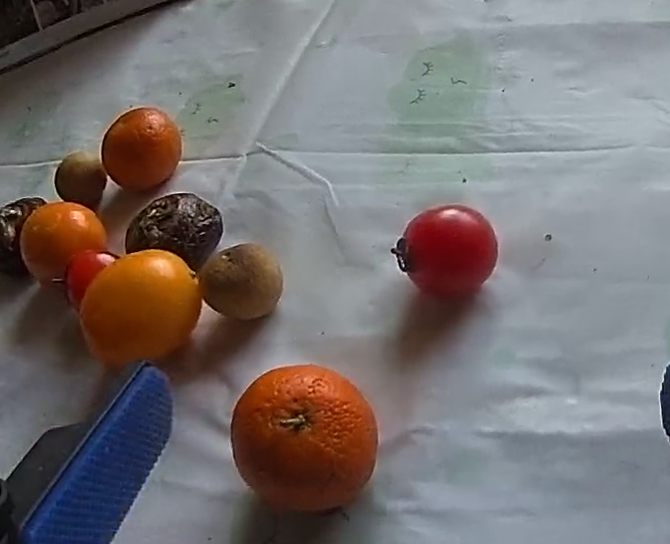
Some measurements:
<question>what is distance between the tomato at pixel <449, 250> and the orange at pixel <304, 437>
(Unit: cm)</question>
<answer>7.0 cm</answer>
<question>If I'm looking through this camera, how far away is the orange at pixel <304, 437> (cm)?</question>
<answer>14.3 cm</answer>
<question>How far is the tomato at pixel <449, 250> from me, looking through this camera (cm)?</question>
<answer>17.6 cm</answer>
<question>I want to know how far point <132, 438> is from the camera. (Unit: cm)</question>
<answer>10.3 cm</answer>
<question>which one is more distant point <291, 387> or point <133, 180></question>
<answer>point <133, 180></answer>
<question>Estimate the camera's range to point <445, 518>. (Unit: cm)</question>
<answer>14.8 cm</answer>
<question>Give the depth of point <172, 33> relative to the camera. (Unit: cm)</question>
<answer>38.1 cm</answer>
